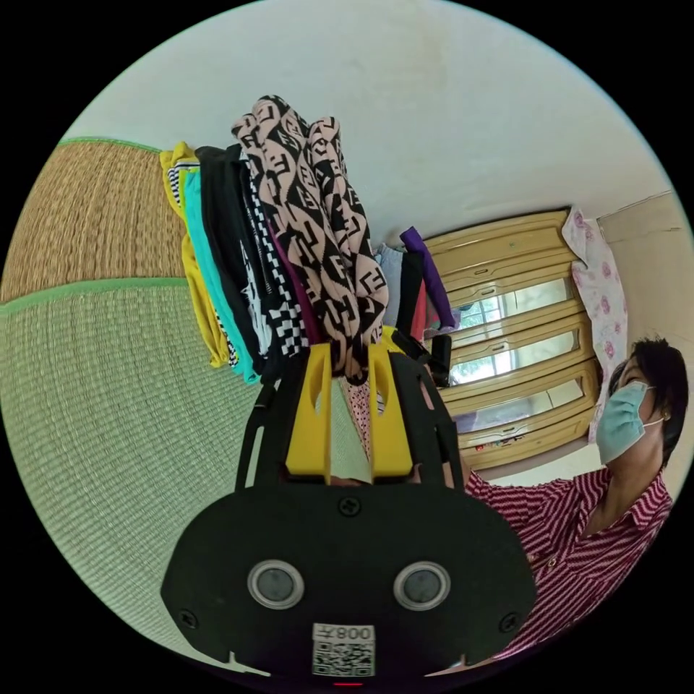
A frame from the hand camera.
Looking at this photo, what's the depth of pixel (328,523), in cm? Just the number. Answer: 4.3
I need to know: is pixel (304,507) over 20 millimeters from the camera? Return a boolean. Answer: True
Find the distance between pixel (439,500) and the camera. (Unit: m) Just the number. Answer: 0.046
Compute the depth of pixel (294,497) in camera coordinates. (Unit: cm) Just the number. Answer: 4.8
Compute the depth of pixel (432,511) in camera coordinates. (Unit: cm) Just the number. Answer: 4.4
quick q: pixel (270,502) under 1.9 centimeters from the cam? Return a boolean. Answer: False
